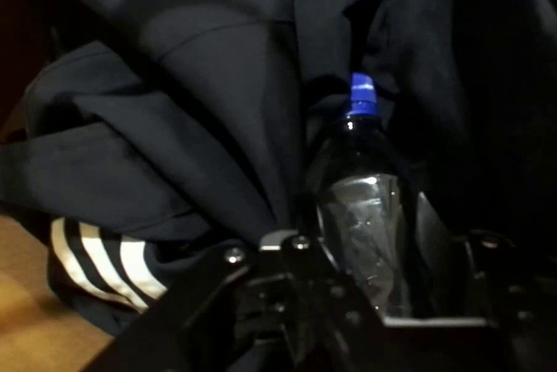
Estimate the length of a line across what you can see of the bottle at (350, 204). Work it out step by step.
Real span: about 3.4 cm
Opposite edges: (318, 213), (410, 189)
Span in the image = sqrt((410 - 318)^2 + (213 - 189)^2) = 95 px
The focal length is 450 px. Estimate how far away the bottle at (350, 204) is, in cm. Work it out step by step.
Depth = focal length * real span / span in the image = 450 * 3.4 / 95 = 16.1 cm
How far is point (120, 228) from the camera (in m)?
0.158
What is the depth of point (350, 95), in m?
0.184
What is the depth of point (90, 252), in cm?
16.8
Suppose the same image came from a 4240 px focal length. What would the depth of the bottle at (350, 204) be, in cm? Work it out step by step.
Depth = focal length * real span / span in the image = 4240 * 3.4 / 95 = 151.7 cm
